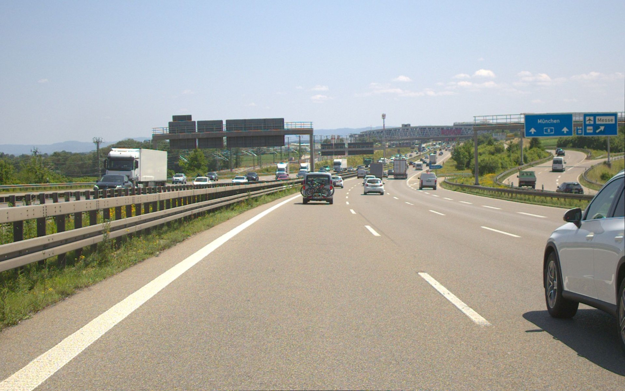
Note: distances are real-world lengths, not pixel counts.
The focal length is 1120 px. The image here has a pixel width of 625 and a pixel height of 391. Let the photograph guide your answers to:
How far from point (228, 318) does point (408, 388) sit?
4.24 metres

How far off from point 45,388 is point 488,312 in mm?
6328

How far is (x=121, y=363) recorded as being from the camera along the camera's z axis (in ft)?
30.2

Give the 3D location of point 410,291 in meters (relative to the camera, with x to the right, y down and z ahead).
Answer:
(1.38, 1.36, 15.40)

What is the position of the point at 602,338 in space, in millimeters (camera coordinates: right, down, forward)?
(2777, 1383, 10613)

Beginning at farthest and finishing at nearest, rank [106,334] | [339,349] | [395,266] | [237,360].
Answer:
[395,266] > [106,334] > [339,349] > [237,360]

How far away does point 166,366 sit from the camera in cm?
916

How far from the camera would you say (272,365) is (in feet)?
30.5

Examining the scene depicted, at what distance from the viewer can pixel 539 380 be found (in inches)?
338

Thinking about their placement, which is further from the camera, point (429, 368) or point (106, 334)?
point (106, 334)

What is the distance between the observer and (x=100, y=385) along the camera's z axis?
8170mm

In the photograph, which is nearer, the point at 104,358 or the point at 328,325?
the point at 104,358

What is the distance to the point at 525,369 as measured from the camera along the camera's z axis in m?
9.11

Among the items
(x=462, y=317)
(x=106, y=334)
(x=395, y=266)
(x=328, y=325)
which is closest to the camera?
(x=106, y=334)

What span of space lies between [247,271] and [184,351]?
8426 mm

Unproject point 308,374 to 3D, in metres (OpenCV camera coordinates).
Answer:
(-0.01, 1.42, 8.74)

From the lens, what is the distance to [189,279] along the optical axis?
55.6ft

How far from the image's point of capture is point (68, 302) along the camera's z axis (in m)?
13.4

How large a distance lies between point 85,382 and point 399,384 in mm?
2353

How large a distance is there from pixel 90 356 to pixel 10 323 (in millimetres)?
2003

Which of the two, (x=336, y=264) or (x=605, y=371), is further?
(x=336, y=264)

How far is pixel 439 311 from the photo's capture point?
12949mm

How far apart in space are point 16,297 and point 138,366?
4.38 m
